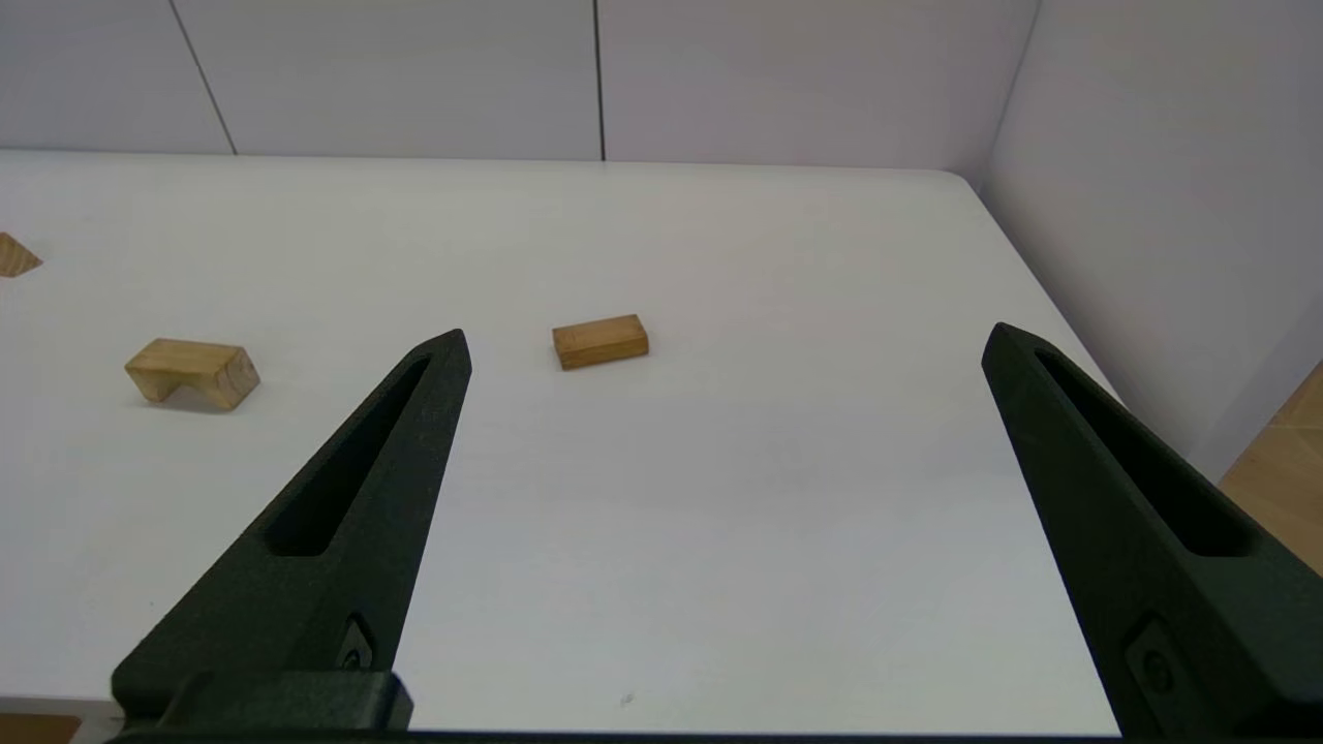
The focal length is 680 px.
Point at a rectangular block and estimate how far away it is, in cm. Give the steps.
Pixel: (601, 342)
Endpoints: (555, 350), (646, 332)
Span in pixels = sqrt((646 - 555)^2 + (350 - 332)^2) = 93 px
Real span ≈ 6.2 cm
Depth = focal length * real span / span in pixels = 680 * 6.2 / 93 = 45.3 cm
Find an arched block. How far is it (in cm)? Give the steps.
Pixel: (191, 372)
Endpoints: (125, 367), (259, 381)
Span in pixels = sqrt((259 - 125)^2 + (381 - 367)^2) = 135 px
Real span ≈ 8.3 cm
Depth = focal length * real span / span in pixels = 680 * 8.3 / 135 = 41.8 cm
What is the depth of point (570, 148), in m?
0.675
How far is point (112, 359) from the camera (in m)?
0.457
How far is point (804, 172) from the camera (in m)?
0.678
